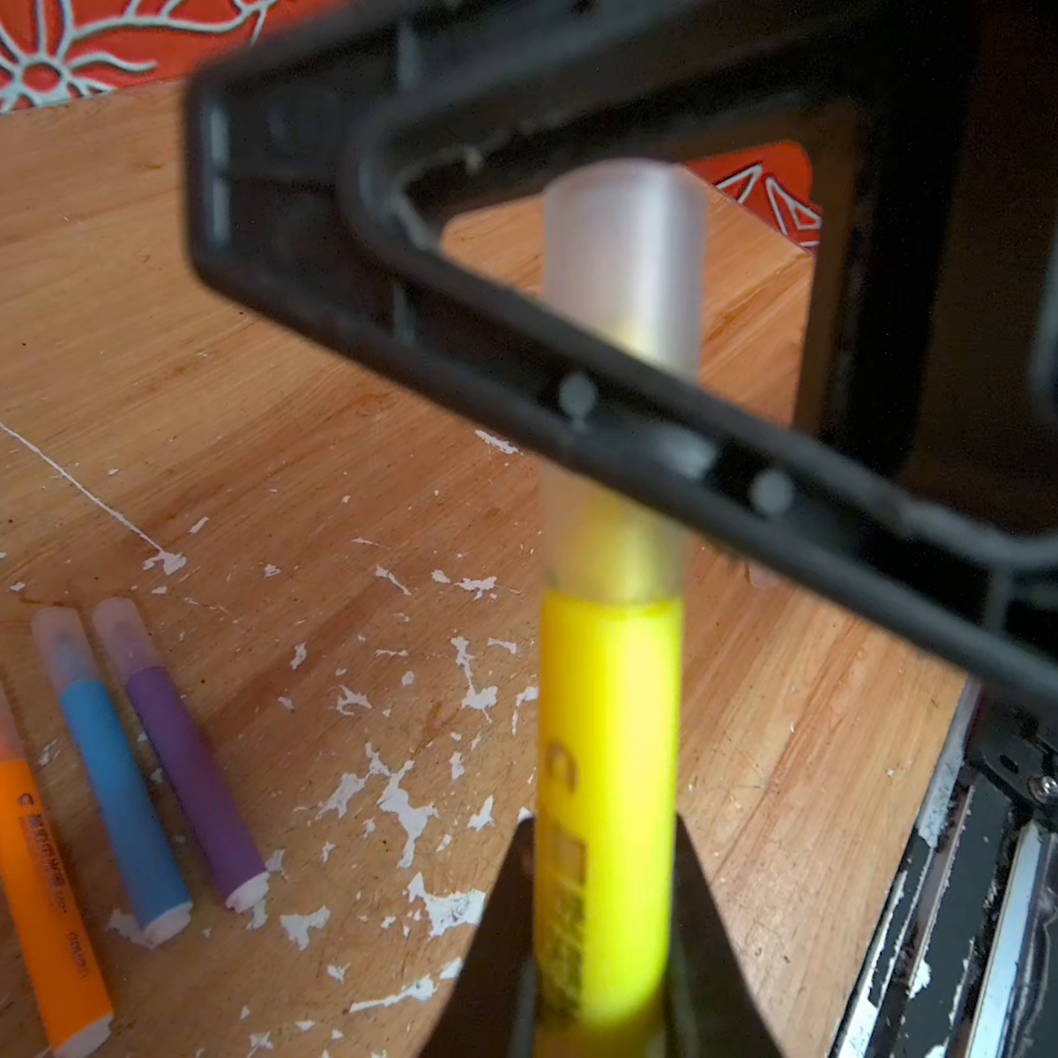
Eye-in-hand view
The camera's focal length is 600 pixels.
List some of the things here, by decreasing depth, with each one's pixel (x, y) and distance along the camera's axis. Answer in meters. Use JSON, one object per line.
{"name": "purple marker", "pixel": [238, 870], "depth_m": 0.217}
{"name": "blue marker", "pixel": [160, 902], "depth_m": 0.208}

